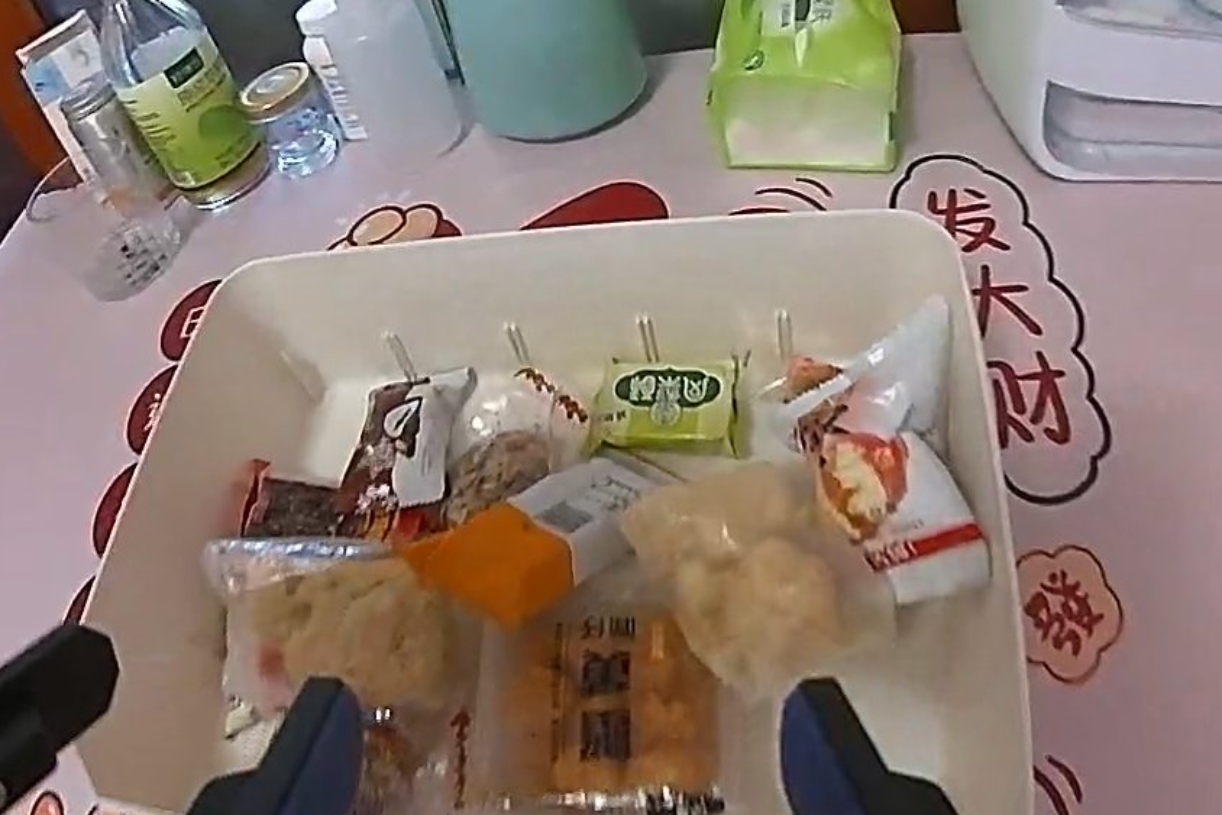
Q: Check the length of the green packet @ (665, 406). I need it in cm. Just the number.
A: 6.2
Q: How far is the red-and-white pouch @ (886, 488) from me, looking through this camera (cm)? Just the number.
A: 26.9
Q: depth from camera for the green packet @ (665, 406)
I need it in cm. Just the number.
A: 37.0
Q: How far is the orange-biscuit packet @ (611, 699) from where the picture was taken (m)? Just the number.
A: 0.277
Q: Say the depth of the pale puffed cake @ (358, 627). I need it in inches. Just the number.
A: 12.5
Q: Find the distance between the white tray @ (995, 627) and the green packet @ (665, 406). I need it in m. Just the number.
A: 0.174
